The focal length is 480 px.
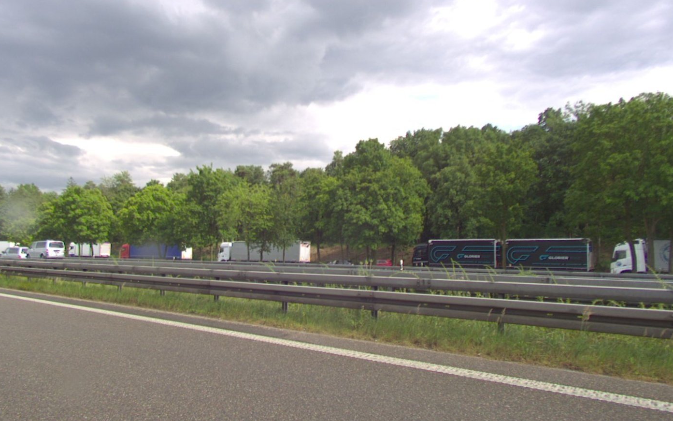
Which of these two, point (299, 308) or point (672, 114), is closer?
point (299, 308)

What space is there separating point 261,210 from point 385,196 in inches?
659

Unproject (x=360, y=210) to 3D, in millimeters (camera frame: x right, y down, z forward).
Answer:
(1895, 35, 40066)

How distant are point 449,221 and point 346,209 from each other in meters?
26.0

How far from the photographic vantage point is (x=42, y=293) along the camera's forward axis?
13669mm

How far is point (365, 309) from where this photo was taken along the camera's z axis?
25.8 feet

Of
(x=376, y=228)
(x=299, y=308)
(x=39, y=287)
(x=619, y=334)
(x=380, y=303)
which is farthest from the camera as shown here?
(x=376, y=228)

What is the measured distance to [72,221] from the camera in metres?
67.7

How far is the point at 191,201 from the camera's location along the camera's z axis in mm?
55572

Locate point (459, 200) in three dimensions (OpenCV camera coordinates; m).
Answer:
(14.80, -1.12, 61.40)

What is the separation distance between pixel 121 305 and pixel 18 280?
7094mm

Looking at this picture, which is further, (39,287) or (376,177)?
(376,177)

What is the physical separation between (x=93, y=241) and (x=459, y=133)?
2309 inches

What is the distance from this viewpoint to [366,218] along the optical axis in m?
39.5

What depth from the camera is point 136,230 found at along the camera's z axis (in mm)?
58171

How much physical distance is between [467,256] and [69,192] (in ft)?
181

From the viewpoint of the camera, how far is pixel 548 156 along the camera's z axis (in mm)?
59631

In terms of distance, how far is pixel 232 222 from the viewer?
50.4 m

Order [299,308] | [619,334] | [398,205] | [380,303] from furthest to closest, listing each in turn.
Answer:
[398,205], [299,308], [380,303], [619,334]

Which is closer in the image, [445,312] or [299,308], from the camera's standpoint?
[445,312]

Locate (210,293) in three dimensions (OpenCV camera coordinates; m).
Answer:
(-2.65, 1.69, 9.85)

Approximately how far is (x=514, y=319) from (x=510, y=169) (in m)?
34.7

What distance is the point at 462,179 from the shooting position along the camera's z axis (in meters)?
61.8
